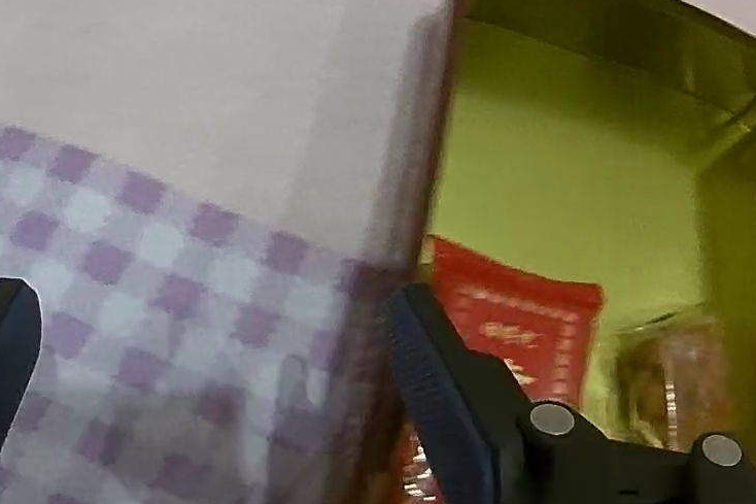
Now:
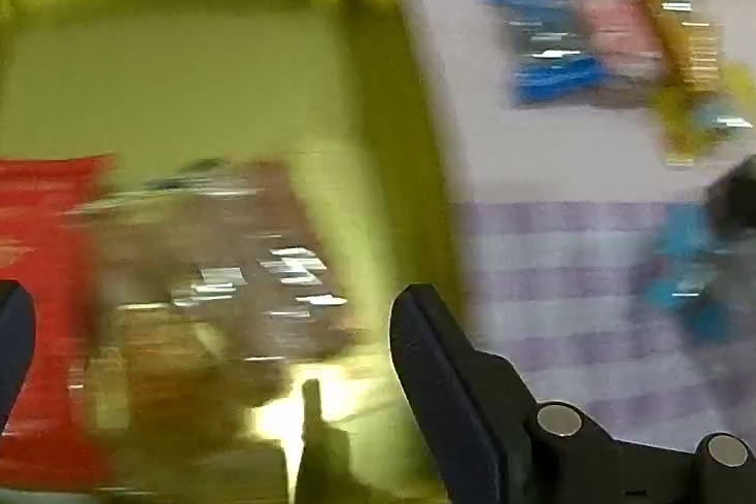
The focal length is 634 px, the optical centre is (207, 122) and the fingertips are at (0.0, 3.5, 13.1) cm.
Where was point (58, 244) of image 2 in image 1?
[556, 378]
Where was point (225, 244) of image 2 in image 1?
[681, 402]
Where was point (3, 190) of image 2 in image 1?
[507, 304]
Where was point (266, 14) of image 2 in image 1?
[653, 156]
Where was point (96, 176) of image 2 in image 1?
[596, 313]
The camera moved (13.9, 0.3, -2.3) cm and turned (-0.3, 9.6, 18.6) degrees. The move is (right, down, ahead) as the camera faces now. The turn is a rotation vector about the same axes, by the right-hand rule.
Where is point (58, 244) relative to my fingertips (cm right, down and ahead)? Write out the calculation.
Match in image 1: (556, 378)
Lens distortion: too large to triangulate
Estimated depth ~ 19.2 cm
Right of the camera ~ -4.7 cm
Down from the camera ~ 3.8 cm
From the fingertips = (right, down, depth) - fingertips = (-4.7, 3.8, 19.2) - (0.0, 3.5, 13.1) = (-4.7, 0.3, 6.1) cm
Between the fingers? no
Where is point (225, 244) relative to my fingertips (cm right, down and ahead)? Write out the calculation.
Match in image 1: (681, 402)
Lens distortion: too large to triangulate
Estimated depth ~ 19.2 cm
Right of the camera = (x - centre x) * depth / focal length = (225 - 207) * 19.2 / 634 = 0.5 cm
Down from the camera = (y - centre y) * depth / focal length = (244 - 122) * 19.2 / 634 = 3.7 cm
From the fingertips = (right, down, depth) - fingertips = (0.5, 3.7, 19.2) - (0.0, 3.5, 13.1) = (0.5, 0.2, 6.1) cm
Between the fingers? no
